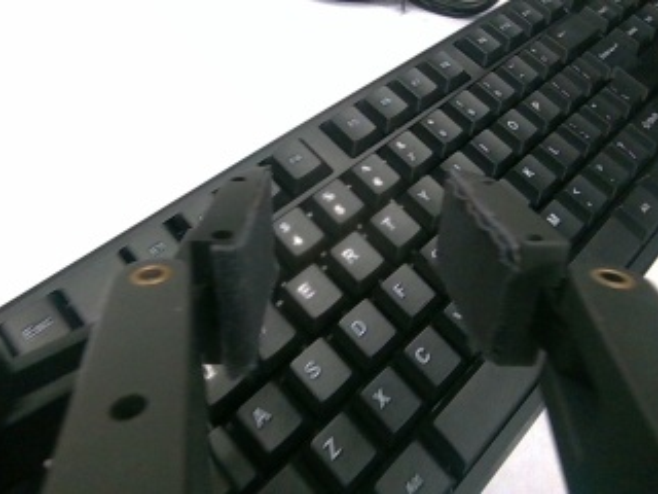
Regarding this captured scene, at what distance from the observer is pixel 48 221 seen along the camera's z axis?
0.155 meters

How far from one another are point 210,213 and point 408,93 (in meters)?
0.122

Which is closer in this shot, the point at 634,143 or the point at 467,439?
the point at 467,439

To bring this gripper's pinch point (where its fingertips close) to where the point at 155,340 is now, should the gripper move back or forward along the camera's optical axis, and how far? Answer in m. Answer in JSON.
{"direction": "back", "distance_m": 0.044}

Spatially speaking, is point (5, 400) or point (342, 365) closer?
point (5, 400)

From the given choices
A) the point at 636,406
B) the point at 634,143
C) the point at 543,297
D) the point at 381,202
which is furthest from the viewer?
the point at 634,143

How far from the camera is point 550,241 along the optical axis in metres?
0.075

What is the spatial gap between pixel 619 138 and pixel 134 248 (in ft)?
0.642

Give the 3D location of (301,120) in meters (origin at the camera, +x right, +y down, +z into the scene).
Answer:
(-0.012, -0.055, 0.195)

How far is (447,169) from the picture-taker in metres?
0.167

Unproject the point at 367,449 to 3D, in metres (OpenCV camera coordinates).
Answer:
(0.010, 0.054, 0.119)

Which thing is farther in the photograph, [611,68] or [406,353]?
[611,68]

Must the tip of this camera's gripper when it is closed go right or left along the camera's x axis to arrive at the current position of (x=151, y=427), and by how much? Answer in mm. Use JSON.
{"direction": "left", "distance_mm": 25}

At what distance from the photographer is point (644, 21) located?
0.233 meters

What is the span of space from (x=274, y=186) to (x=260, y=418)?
0.074m

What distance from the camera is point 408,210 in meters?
0.160

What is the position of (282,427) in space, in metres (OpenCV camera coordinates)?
(-0.012, 0.048, 0.119)

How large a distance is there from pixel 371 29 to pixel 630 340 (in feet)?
0.702

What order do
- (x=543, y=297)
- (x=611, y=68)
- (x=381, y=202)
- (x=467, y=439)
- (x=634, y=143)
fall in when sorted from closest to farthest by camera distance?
(x=543, y=297)
(x=467, y=439)
(x=381, y=202)
(x=634, y=143)
(x=611, y=68)

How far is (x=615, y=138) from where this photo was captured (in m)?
0.188

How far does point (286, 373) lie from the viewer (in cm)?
12.6

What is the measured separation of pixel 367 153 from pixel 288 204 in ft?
0.124

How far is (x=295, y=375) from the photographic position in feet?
0.412

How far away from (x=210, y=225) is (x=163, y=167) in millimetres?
100

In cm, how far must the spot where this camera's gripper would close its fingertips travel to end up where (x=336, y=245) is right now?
3.8

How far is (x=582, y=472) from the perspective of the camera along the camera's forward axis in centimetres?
6.4

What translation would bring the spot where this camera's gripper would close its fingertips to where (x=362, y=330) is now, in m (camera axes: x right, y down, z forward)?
(0.006, 0.029, 0.026)
